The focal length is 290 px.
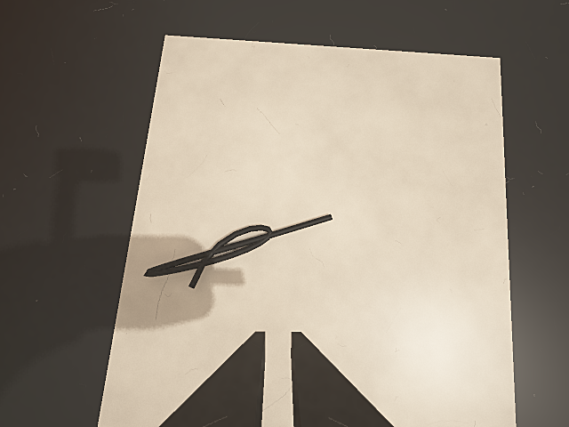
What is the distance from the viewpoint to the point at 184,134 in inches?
10.38

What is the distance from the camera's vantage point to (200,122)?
266 millimetres

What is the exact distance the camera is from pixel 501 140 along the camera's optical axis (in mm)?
267

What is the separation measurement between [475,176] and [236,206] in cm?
20.9

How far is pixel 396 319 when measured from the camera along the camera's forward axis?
239mm

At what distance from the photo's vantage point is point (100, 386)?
22.8cm

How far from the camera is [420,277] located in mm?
245

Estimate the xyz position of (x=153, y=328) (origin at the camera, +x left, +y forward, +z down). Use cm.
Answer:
(10.7, 23.5, 9.3)

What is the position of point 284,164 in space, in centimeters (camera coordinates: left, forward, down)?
(0.1, 26.0, -4.4)

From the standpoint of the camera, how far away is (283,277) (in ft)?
0.799

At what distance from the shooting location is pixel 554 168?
0.264 metres

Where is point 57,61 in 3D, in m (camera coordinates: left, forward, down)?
(0.219, 0.276, -0.145)

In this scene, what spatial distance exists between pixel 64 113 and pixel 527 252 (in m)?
0.426

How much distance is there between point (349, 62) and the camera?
278 mm

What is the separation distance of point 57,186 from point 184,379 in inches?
7.84

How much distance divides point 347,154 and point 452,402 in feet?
0.700
